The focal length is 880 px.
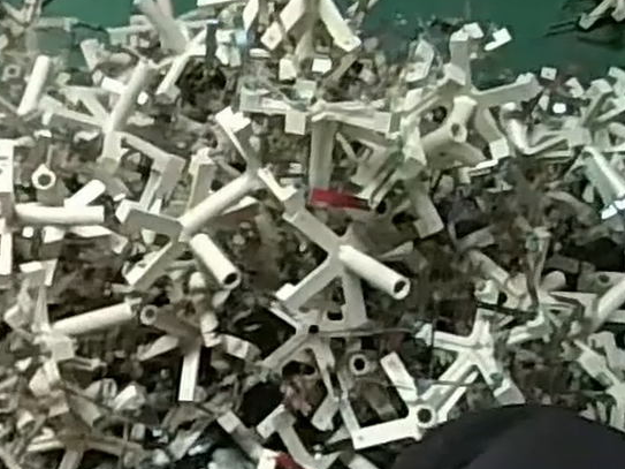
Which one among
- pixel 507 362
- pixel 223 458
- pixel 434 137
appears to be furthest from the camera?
pixel 223 458

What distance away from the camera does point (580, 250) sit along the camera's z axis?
3.015 feet

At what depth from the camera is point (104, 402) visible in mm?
702

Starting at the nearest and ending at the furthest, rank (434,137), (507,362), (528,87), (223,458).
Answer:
1. (434,137)
2. (528,87)
3. (507,362)
4. (223,458)

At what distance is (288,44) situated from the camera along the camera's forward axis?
64.8 centimetres

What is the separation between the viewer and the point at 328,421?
2.441 feet

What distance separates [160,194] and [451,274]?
250mm

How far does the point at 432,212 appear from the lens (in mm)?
631

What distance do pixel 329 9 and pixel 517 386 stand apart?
332 mm

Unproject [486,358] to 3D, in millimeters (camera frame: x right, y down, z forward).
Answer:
(129, 91, 654)

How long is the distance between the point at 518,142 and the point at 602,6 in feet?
1.538

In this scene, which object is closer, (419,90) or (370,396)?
(419,90)

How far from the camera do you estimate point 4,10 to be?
0.891 metres

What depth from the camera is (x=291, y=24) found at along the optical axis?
25.52 inches

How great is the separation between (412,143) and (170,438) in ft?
1.196

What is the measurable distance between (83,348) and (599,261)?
515mm

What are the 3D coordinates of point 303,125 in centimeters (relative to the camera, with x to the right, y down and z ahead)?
(-0.6, -6.7, 53.4)

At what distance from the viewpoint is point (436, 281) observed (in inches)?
28.57

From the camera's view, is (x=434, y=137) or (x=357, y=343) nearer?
(x=434, y=137)

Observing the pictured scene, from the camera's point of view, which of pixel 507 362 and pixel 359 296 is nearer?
pixel 359 296

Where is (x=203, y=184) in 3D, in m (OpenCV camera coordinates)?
(-0.078, -0.036, 0.625)

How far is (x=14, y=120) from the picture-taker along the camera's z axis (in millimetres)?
780

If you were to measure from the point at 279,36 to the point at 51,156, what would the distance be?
22.0cm
